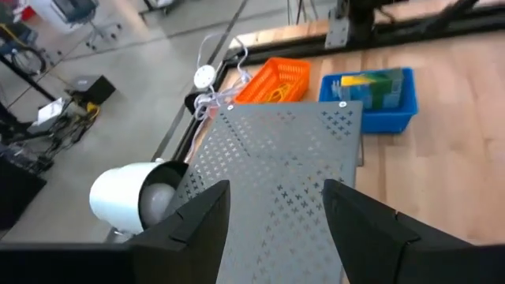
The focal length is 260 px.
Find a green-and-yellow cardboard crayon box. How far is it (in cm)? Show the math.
Position in the image: (374, 87)
Opposite edges: (339, 95), (400, 87)
Apparent size = √((400 − 339)² + (95 − 87)²) = 62 px
Actual size ≈ 9.8 cm
Depth = focal length × actual size ÷ apparent size = 260 × 9.8 ÷ 62 = 41.1 cm
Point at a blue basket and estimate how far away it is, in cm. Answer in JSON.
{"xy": [387, 121], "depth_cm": 40.5}
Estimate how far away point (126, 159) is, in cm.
222.5
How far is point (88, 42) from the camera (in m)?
4.791
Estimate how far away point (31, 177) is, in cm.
235.8
